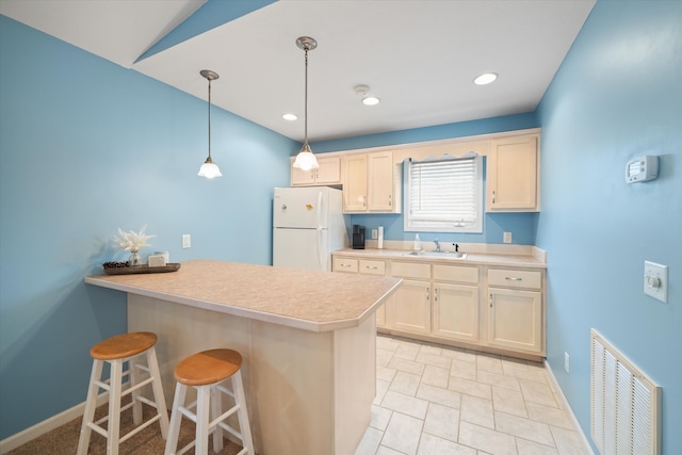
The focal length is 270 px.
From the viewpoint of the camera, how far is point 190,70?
2129mm

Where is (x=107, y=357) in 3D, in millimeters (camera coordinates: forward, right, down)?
(1423, -1236, 687)

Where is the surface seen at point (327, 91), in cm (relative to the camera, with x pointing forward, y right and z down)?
(244, -12, -124)

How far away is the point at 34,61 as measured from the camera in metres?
1.65

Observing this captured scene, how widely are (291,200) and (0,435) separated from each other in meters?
2.69

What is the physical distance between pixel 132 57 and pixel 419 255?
10.5 ft

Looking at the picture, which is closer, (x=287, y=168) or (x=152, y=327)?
(x=152, y=327)

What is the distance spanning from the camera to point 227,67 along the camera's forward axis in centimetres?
208

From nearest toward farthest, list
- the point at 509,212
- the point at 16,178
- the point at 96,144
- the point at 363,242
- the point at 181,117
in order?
the point at 16,178 < the point at 96,144 < the point at 181,117 < the point at 509,212 < the point at 363,242

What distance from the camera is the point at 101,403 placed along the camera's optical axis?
194 cm

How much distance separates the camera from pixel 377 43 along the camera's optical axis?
1770 millimetres

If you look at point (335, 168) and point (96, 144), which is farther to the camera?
point (335, 168)

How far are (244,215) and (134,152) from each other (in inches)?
47.2

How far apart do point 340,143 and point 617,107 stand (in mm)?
2986

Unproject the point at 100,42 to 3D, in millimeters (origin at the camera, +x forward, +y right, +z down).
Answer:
(1802, -1607, -1240)

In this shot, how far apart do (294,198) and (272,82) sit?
134cm

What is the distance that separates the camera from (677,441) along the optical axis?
2.75 ft

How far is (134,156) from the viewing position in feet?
7.00

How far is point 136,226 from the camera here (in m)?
2.15

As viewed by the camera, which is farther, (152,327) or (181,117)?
(181,117)

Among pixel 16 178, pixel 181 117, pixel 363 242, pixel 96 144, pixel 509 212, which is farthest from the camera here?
pixel 363 242

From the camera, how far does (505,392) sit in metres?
2.10

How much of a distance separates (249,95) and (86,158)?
1.36m
